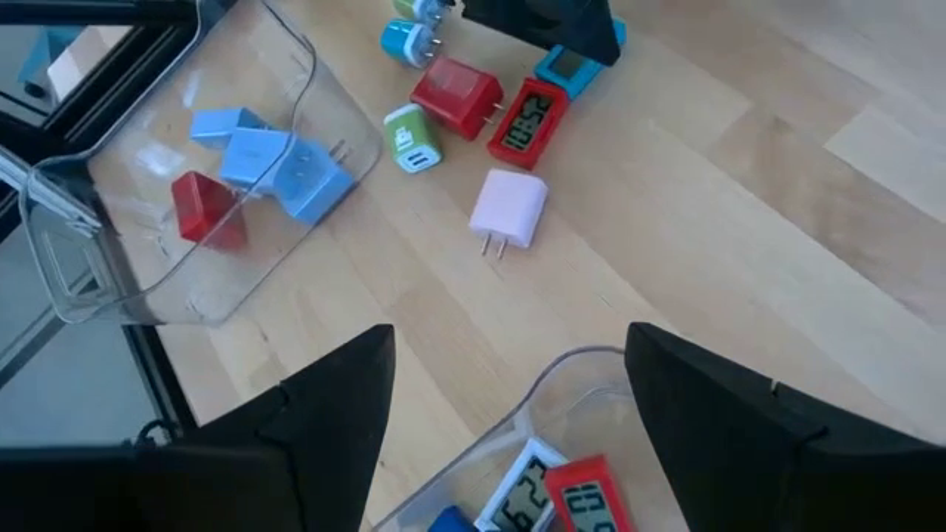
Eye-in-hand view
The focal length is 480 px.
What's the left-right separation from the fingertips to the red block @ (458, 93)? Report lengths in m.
0.021 to the left

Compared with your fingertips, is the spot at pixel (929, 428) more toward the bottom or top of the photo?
bottom

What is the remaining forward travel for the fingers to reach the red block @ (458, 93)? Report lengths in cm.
28.8

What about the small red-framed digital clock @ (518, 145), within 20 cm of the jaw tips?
no

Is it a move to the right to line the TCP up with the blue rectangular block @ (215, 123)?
no

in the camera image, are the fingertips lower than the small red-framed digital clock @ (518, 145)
yes

